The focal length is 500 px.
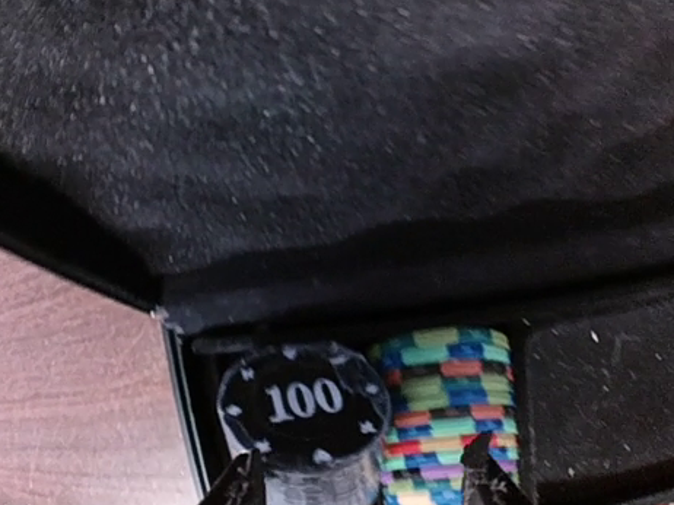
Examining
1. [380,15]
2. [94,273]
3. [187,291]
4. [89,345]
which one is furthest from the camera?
[89,345]

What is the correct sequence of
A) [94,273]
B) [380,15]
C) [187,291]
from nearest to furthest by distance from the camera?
[380,15] → [94,273] → [187,291]

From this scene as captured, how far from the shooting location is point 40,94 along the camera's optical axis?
62 millimetres

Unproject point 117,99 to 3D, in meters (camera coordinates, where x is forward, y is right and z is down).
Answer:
(0.066, -0.033, -0.022)

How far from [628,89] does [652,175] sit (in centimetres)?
3.9

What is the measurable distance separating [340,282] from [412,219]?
2.2 centimetres

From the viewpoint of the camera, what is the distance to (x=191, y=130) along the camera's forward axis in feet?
0.250

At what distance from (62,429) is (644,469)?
0.227 metres

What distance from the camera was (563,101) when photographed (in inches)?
3.01

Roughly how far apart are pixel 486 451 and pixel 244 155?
72 millimetres

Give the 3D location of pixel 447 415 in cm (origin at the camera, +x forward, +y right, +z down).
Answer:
(11.5, 2.6, 4.0)

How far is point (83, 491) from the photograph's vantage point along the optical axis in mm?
182

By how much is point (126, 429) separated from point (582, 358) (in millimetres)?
168

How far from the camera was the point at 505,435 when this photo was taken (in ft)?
0.389

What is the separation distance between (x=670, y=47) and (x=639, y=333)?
0.106m

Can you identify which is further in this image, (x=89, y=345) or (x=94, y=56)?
(x=89, y=345)

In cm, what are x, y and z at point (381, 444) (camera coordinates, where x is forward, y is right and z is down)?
(11.0, 1.0, 4.5)

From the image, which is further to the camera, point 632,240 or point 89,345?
point 89,345

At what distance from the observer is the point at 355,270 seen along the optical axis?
115 millimetres

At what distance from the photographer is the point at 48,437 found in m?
0.184

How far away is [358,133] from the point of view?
0.082m

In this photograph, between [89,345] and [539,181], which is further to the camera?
[89,345]

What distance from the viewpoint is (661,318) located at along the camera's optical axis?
136mm
